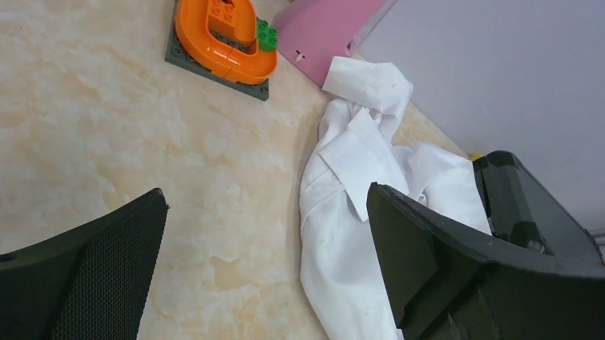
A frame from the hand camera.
**Question:** What's the forward offset of the cloth at [356, 159] from the fingertips along the tool axis in centimeters? Tell me briefly.
**Answer:** 16.7 cm forward.

**Question:** Does the cloth at [356, 159] sit on the left-hand side of the gripper in this picture?
**Answer:** No

